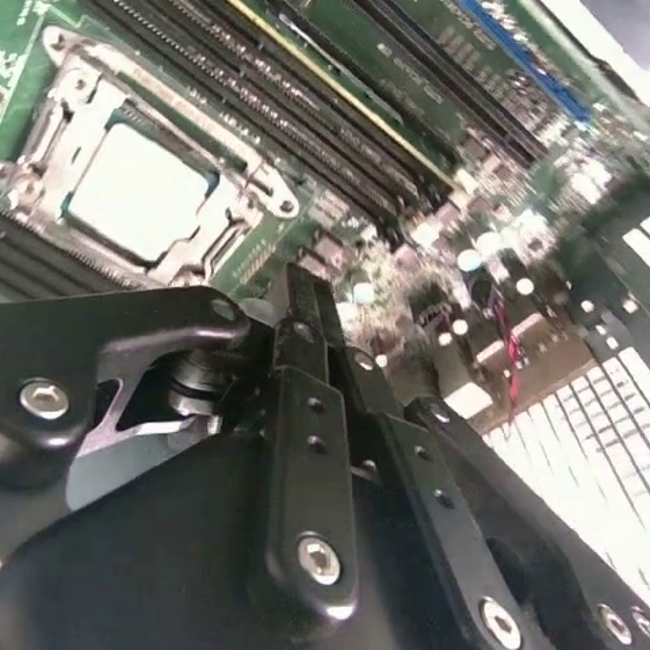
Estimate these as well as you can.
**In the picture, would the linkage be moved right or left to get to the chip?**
left

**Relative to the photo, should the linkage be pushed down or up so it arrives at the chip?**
up

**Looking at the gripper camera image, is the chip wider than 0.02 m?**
yes

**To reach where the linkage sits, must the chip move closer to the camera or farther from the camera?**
closer

